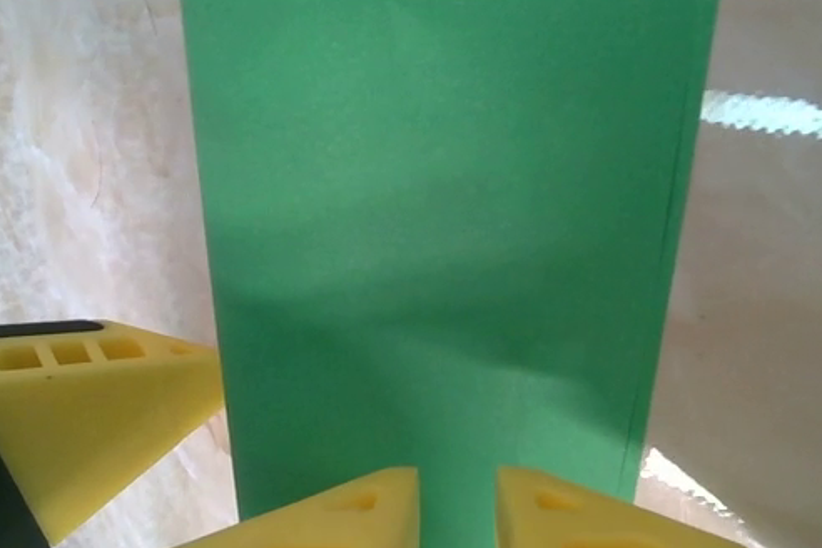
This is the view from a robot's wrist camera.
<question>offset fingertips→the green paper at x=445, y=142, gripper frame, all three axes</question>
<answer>0.2cm to the left, then 4.3cm up, then 2.8cm forward</answer>
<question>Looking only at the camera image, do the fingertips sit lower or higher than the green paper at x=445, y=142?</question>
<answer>lower</answer>
